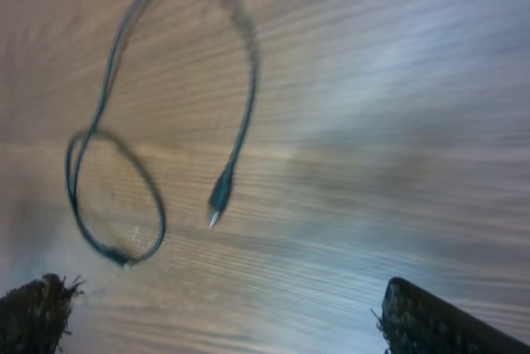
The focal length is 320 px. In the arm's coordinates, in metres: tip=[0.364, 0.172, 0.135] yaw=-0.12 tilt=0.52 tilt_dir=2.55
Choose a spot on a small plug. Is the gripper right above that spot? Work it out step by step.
Small plug: pixel (220, 195)
Spot straight below the gripper: (325, 189)
Offset right in the image: about -0.082 m
Offset up in the image: about -0.015 m
Image right, in the arm's axes = (cos(yaw), sin(yaw)) = (cos(-0.12), sin(-0.12)) = (0.993, -0.120)
Image up, in the arm's axes = (-sin(yaw), cos(yaw)) = (0.120, 0.993)
Move = offset right * image right + offset up * image up = -0.082 * (0.993, -0.120) + (-0.015) * (0.120, 0.993) = (-0.083, -0.005) m
Goal = tip + move = (0.364, 0.172) + (-0.083, -0.005) = (0.281, 0.167) m
Distance to move = sqrt((-0.083)^2 + (-0.005)^2) = 0.083 m
Lined up (within 0.02 m)? 0.083 >= 0.02, so no
